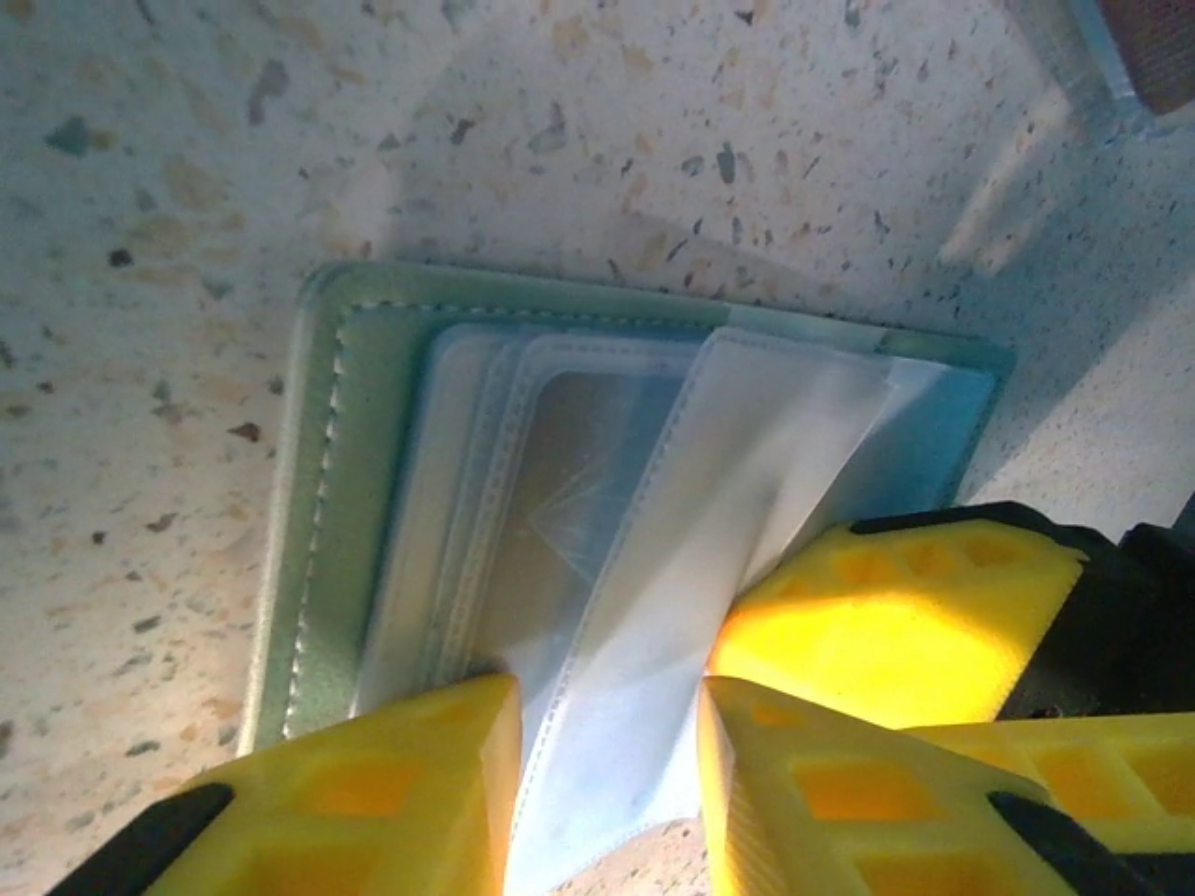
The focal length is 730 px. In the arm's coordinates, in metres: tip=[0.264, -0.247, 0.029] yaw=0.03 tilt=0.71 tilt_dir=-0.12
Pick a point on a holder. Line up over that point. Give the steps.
Holder: at (320, 542)
Going straight down, the gripper lands at: (557, 664)
Gap right in the image ~ -0.024 m
Gap up in the image ~ 0.031 m
Image right, in the arm's axes = (cos(yaw), sin(yaw)) = (cos(0.03), sin(0.03)) = (1.000, 0.030)
Image up, in the arm's axes = (-sin(yaw), cos(yaw)) = (-0.030, 1.000)
Move = gap right * image right + gap up * image up = -0.024 * (1.000, 0.030) + 0.031 * (-0.030, 1.000) = (-0.025, 0.030) m
New position = tip + move = (0.264, -0.247) + (-0.025, 0.030) = (0.239, -0.217) m
Length of the move = sqrt((-0.025)**2 + 0.030**2) = 0.039 m
Lined up before moving (within 0.02 m)? 0.039 >= 0.02, so no
